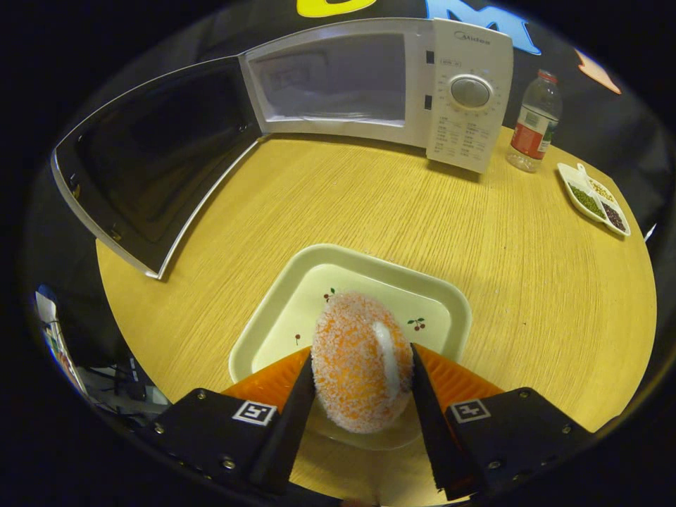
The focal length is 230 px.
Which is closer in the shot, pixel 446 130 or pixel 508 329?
pixel 508 329

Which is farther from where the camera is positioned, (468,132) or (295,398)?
(468,132)

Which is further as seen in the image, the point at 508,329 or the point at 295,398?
the point at 508,329

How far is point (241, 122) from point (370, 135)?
227mm

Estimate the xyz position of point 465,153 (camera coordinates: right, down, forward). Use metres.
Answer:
(0.147, -0.138, 0.213)

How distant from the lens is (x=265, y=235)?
0.22 metres

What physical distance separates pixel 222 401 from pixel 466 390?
107 mm

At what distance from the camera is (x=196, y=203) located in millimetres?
244

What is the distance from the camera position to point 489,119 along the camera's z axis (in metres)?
0.16

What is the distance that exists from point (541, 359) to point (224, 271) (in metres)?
0.30

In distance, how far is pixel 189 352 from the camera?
0.515 ft

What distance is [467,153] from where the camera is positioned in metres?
0.21

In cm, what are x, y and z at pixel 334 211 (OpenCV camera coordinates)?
(-0.4, -4.9, 22.9)

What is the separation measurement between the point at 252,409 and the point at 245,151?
1.307 ft

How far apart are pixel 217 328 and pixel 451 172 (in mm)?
328

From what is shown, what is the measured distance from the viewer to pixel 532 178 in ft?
0.76

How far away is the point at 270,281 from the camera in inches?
7.49

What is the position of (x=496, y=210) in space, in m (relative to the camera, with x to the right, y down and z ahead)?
(0.174, -0.056, 0.202)

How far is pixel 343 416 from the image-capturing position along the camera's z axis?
0.289ft

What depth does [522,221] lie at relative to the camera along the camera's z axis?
18.8cm

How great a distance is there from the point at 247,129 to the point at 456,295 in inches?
16.51

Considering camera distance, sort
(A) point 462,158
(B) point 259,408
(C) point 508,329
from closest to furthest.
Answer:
(B) point 259,408
(C) point 508,329
(A) point 462,158

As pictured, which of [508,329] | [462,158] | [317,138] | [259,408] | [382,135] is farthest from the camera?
[317,138]
